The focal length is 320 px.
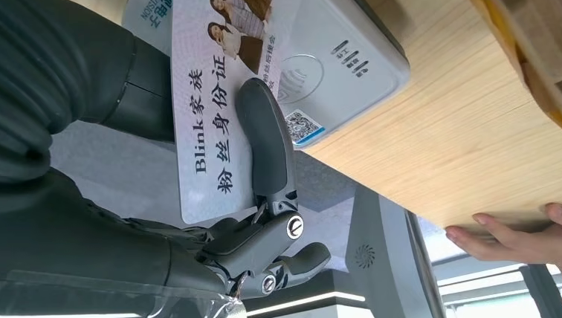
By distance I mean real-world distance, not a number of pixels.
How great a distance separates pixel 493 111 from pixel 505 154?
0.231 ft

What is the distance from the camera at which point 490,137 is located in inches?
10.04

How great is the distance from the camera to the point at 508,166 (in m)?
0.29

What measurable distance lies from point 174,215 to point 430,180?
2.09m

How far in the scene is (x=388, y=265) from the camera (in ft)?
3.83

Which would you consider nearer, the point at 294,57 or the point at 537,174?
the point at 294,57

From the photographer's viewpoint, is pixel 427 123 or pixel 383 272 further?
pixel 383 272

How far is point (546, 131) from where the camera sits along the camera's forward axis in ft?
0.84

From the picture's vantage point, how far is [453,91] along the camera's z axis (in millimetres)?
212

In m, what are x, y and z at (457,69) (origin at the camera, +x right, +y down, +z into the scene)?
(0.107, -0.054, 0.197)

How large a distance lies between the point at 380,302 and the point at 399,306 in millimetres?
74

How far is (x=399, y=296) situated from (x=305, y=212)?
3.629ft

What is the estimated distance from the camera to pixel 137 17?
4.86 inches

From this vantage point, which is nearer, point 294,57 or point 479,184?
point 294,57

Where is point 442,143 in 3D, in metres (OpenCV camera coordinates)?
(0.129, -0.012, 0.258)

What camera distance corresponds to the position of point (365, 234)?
4.282 feet

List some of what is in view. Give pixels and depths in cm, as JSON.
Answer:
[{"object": "card reader", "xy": [346, 68], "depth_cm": 15.4}]

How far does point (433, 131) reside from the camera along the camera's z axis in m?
0.24
